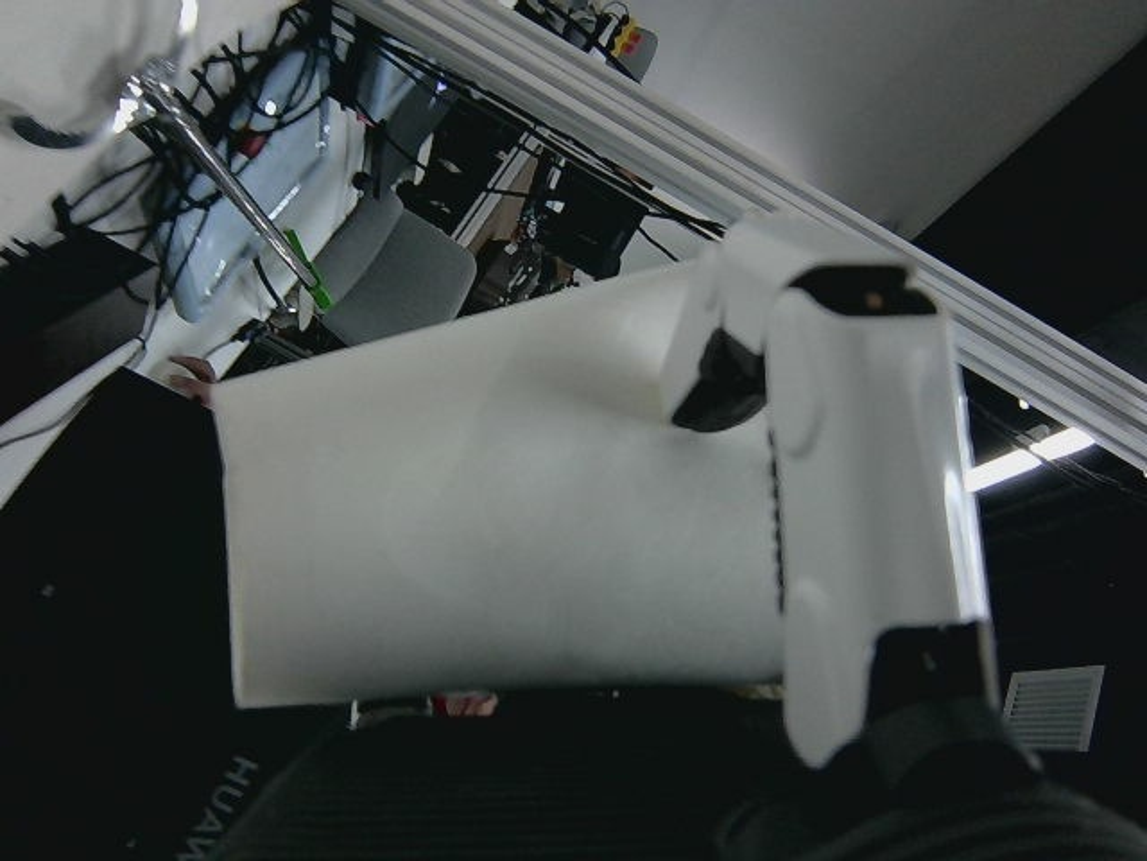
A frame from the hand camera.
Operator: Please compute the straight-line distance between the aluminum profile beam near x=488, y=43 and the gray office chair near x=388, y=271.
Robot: About 145.3cm.
